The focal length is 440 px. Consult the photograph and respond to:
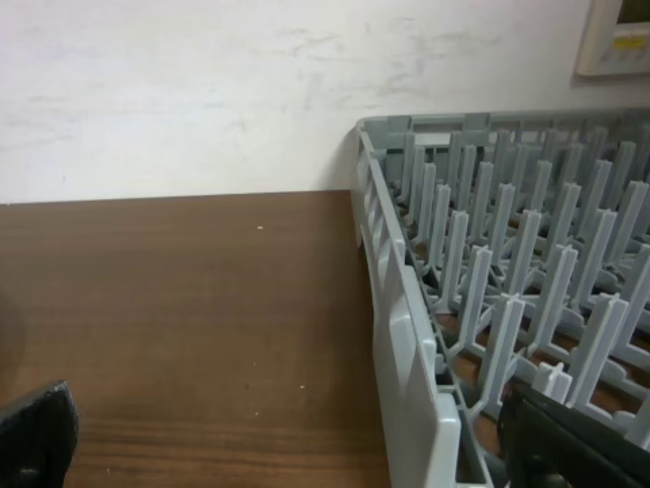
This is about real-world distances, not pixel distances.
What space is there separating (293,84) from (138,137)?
21.8cm

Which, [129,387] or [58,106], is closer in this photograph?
[129,387]

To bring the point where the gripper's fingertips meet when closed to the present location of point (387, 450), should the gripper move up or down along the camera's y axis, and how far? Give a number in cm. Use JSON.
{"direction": "down", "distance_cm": 8.9}

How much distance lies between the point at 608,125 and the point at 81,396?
25.21 inches

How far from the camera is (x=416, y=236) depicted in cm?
47.1

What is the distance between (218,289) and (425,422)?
270mm

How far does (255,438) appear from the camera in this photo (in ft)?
0.90

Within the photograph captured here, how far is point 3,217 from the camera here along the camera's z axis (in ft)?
1.84

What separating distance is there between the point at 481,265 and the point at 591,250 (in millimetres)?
150

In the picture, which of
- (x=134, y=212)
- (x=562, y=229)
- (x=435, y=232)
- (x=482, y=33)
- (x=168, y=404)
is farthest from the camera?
(x=134, y=212)

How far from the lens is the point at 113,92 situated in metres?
0.54

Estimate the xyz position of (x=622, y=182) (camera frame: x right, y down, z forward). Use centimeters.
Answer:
(32.9, -6.9, 52.0)

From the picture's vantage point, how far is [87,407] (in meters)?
0.29

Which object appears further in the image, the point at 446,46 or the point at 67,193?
the point at 67,193

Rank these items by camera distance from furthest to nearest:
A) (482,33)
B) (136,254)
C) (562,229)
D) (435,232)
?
1. (482,33)
2. (136,254)
3. (562,229)
4. (435,232)

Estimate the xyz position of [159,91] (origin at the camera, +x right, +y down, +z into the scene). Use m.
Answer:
(-0.211, -0.194, 0.539)

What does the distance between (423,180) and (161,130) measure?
1.116 feet

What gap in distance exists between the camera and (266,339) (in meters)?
0.35

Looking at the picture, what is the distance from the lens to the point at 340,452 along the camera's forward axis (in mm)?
269

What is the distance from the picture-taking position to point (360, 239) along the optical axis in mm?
472

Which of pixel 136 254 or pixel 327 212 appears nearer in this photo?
pixel 136 254

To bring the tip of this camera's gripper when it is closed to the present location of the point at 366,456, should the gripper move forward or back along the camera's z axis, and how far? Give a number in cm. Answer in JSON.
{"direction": "forward", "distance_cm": 17.2}

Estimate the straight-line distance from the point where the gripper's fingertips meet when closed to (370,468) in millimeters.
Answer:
195

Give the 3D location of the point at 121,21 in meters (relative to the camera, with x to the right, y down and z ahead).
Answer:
(-0.243, -0.266, 0.499)

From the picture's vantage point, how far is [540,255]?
0.46 meters

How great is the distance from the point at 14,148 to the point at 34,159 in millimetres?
29

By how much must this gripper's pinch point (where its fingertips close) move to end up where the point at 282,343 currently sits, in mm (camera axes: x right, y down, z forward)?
(-25, 45, 256)
